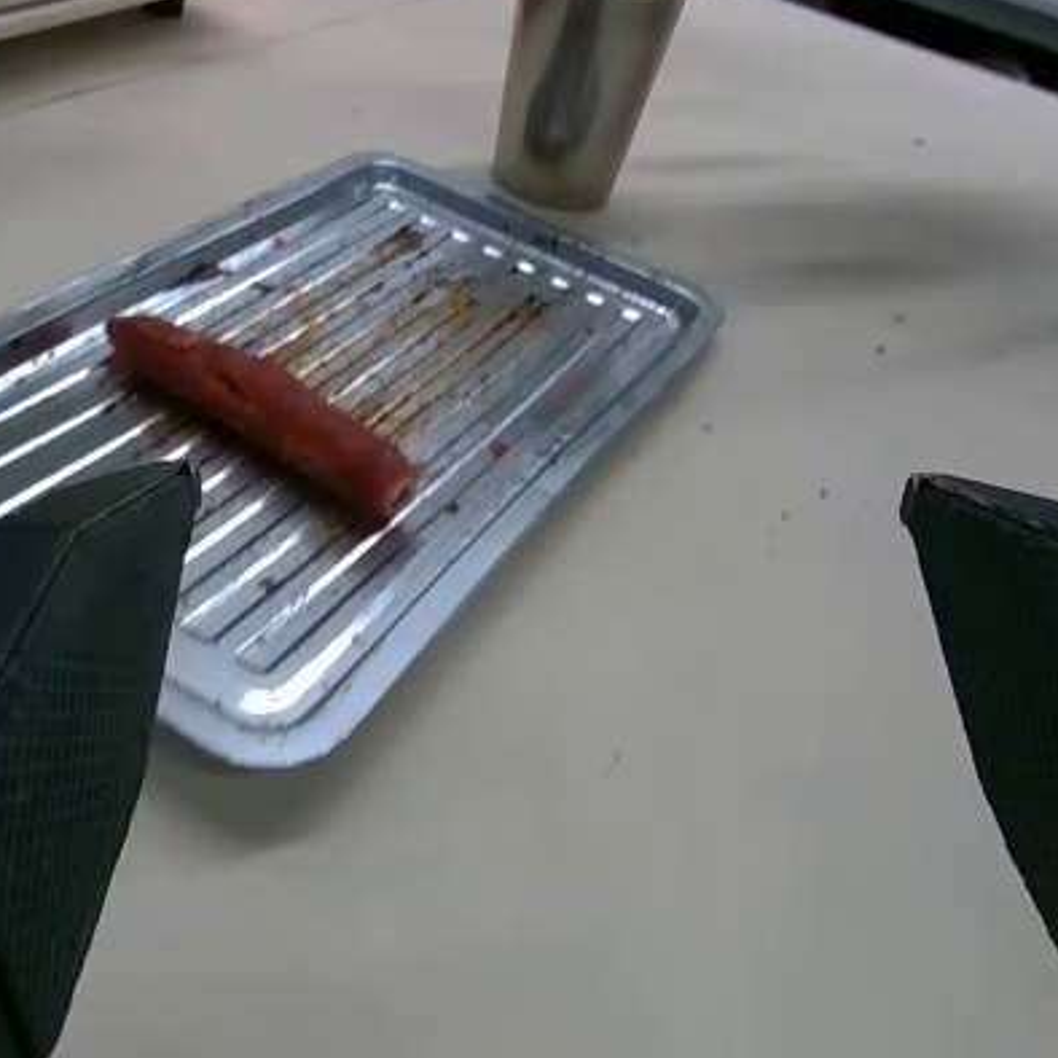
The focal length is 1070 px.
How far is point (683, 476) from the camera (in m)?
0.284
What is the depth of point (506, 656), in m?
0.223
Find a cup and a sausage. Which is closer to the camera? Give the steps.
Cup: pixel (592, 33), depth ≈ 34.4 cm
Sausage: pixel (245, 393), depth ≈ 24.6 cm
Depths: 24.6 < 34.4
Answer: sausage
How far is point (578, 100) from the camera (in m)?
0.358
